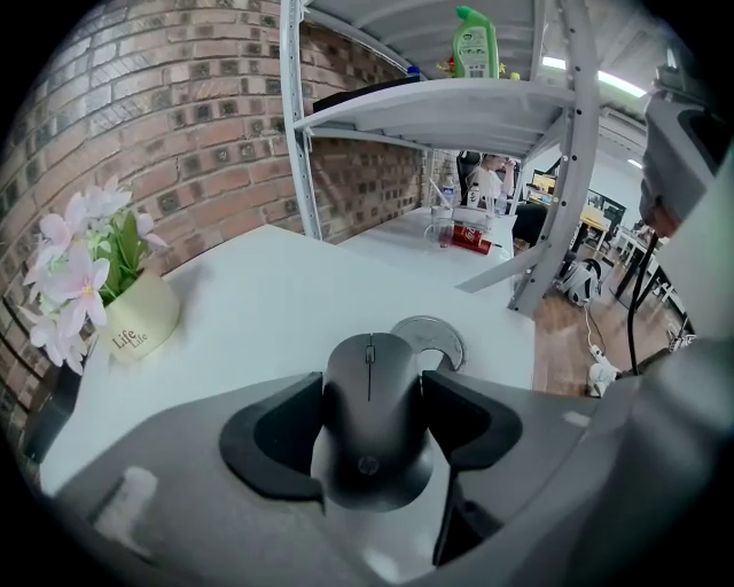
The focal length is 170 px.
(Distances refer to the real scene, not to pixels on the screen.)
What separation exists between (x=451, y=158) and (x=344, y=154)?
4.510ft

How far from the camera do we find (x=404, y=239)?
0.669m

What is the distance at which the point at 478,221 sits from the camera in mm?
708

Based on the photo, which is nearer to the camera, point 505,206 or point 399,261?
point 399,261

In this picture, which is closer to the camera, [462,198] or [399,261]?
[399,261]

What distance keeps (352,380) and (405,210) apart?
1.087m

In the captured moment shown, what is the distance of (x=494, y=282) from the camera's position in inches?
9.62

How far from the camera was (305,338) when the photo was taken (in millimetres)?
142

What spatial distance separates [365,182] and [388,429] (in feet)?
2.613

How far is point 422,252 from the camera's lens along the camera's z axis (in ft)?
1.862

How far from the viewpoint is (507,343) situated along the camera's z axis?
125 millimetres

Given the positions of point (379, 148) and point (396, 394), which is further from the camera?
point (379, 148)

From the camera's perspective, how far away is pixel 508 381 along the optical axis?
100mm

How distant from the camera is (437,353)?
0.411 feet

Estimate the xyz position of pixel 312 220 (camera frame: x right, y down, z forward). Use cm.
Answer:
(-17.3, -20.2, 48.7)

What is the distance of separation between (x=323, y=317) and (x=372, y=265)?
3.97 inches

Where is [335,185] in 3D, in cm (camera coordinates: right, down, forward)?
(-12.6, -37.4, 57.0)

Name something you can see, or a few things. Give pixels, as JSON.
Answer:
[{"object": "mouse", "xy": [367, 449]}]
